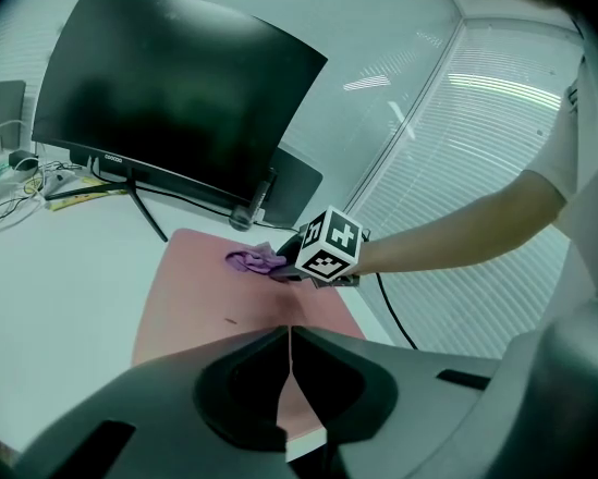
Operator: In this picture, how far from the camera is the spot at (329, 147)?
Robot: 55.0 centimetres
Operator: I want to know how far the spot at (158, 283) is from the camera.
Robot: 19.9 centimetres
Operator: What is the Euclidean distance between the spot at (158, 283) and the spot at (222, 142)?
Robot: 27.2 centimetres
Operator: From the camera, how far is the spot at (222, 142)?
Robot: 26.6 centimetres
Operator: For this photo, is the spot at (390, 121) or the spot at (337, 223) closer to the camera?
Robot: the spot at (337, 223)
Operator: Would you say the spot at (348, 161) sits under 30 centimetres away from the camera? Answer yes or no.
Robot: no
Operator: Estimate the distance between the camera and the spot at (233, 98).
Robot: 23.1 centimetres
